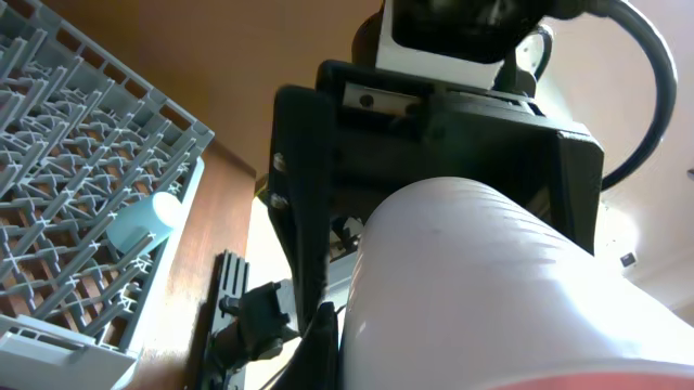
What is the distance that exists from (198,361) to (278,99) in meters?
0.525

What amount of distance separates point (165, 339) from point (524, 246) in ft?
1.837

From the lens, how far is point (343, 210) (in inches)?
6.31

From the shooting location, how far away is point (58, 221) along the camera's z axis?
0.462m

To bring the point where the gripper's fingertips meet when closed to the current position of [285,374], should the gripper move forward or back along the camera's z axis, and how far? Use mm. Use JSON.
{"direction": "back", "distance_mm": 36}

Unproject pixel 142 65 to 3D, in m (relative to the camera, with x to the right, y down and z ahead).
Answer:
(-0.438, -0.279, 0.744)

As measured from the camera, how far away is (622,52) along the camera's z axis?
2.682 m

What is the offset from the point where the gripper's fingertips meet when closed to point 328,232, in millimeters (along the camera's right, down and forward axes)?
(-5, -23, 11)

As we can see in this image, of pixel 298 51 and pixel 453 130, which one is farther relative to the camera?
pixel 298 51

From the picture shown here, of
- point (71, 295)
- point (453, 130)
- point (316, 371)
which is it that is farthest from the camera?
point (71, 295)

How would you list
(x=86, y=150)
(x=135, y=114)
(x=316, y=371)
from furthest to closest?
(x=135, y=114) → (x=86, y=150) → (x=316, y=371)

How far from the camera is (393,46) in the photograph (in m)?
0.140

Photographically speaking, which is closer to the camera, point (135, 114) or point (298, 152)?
point (298, 152)

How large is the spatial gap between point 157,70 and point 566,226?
84.7 centimetres

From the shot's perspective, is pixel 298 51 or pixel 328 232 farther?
pixel 298 51

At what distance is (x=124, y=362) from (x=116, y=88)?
51.4cm

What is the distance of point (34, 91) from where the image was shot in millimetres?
492

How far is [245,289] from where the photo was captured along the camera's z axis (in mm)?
657

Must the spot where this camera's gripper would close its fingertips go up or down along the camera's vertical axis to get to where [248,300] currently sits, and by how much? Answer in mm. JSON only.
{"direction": "down", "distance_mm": 109}

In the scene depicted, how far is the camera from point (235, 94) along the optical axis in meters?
0.808

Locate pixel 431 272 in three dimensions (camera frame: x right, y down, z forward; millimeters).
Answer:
(14, 13, 61)

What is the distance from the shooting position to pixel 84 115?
0.573m

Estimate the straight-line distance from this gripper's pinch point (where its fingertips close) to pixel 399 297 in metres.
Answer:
0.040

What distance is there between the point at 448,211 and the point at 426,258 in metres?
0.020

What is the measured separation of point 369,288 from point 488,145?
0.100 metres

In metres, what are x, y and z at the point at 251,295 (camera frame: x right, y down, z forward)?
(-0.133, 0.137, 0.484)

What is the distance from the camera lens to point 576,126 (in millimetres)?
145
